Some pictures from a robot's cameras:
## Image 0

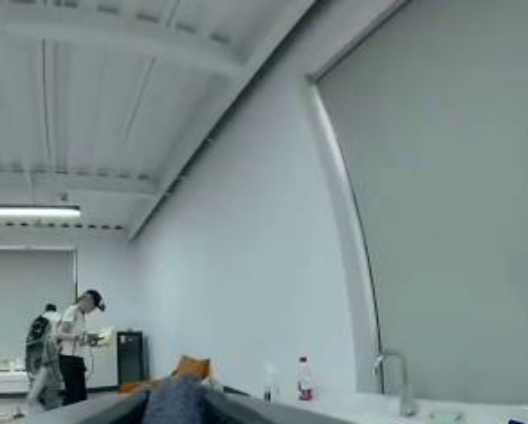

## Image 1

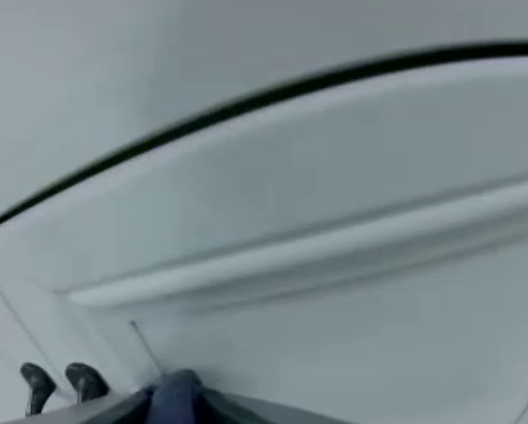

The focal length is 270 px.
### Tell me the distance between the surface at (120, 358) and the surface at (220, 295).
0.05 metres.

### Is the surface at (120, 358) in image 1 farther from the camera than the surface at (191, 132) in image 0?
No.

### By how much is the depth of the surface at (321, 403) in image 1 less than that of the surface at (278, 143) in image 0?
1.64 metres.

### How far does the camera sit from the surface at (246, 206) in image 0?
1.94 metres.

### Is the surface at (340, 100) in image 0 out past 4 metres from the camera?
No.

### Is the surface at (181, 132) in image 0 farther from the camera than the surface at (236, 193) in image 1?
Yes.

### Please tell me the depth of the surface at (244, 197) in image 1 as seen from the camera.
0.06 metres.

